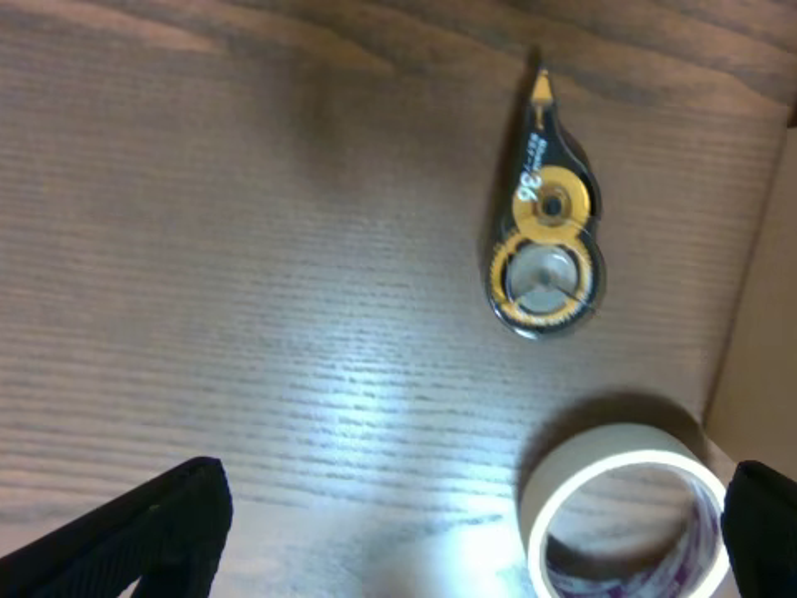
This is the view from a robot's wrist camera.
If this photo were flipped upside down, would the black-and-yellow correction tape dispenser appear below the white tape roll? yes
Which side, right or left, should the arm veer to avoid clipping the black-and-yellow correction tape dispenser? left
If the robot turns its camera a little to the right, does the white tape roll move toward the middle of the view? yes
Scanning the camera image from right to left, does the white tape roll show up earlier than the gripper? yes
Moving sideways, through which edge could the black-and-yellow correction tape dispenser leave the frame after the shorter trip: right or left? right
